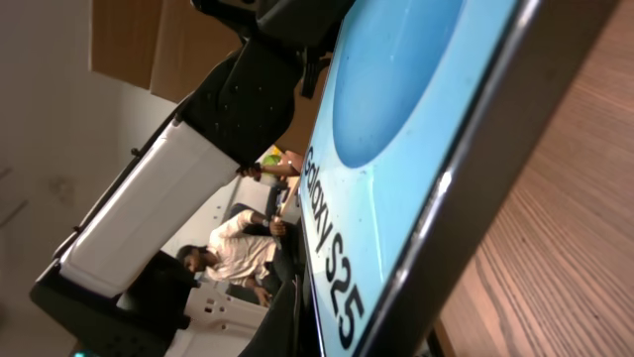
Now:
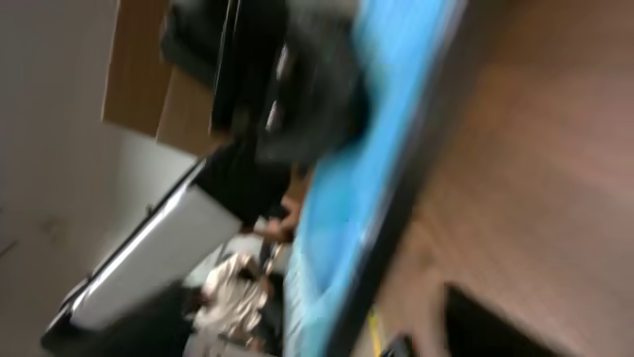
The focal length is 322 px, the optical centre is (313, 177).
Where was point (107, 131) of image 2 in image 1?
[104, 88]
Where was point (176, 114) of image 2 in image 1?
[170, 64]
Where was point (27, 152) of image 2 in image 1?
[25, 111]
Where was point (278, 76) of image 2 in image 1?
out of view
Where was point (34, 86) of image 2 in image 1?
[23, 41]
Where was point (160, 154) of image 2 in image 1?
[161, 112]
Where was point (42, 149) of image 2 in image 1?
[39, 108]
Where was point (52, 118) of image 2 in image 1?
[47, 75]
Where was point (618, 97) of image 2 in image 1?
out of view
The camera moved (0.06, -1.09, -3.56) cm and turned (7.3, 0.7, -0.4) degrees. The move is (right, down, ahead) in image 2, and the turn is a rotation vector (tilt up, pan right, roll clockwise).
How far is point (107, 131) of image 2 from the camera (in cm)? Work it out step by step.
Same point in image 1: (104, 88)
Lens distortion: small
With the camera's turn undone = (104, 88) rotated by (-7.3, -0.7, 0.4) degrees = (105, 129)
Shift in x = 105 - 107 = -2 px, too small to triangulate
Depth by eye: about 274.8 cm
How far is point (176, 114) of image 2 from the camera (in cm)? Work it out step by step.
Same point in image 1: (170, 64)
Lens distortion: small
With the camera's turn undone = (170, 64) rotated by (-7.3, -0.7, 0.4) degrees = (171, 107)
Shift in y = 107 - 114 = -7 px, too small to triangulate
Depth by eye: about 80.4 cm
